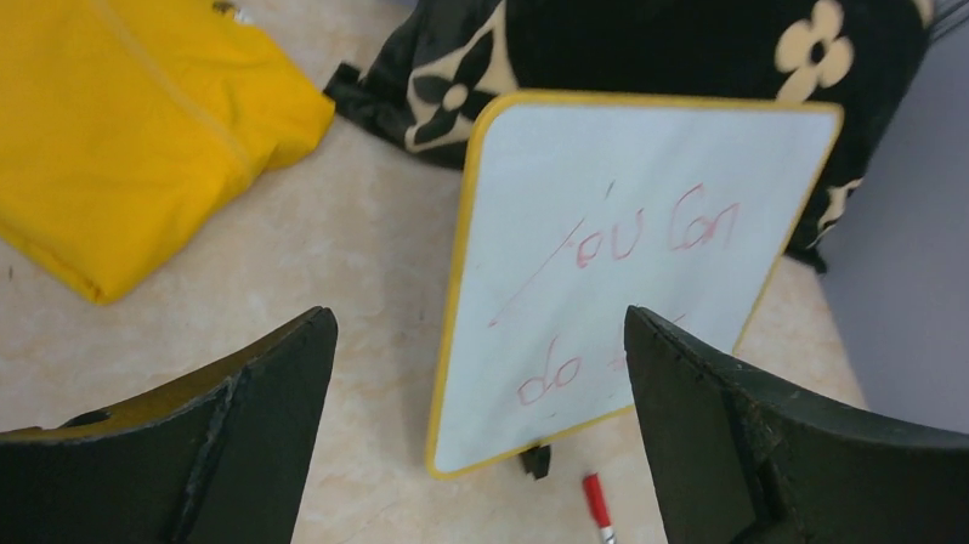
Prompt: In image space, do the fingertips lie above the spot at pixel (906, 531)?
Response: Yes.

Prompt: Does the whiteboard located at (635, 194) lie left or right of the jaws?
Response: For the whiteboard located at (635, 194), it's right.

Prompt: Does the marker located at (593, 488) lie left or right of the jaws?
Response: For the marker located at (593, 488), it's right.

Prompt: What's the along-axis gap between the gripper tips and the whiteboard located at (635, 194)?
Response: 16.6 cm in the pointing direction.

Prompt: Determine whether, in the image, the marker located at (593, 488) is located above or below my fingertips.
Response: The marker located at (593, 488) appears below the fingertips in the image.

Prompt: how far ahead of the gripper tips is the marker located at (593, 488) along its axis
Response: I'd say 5.4 cm.

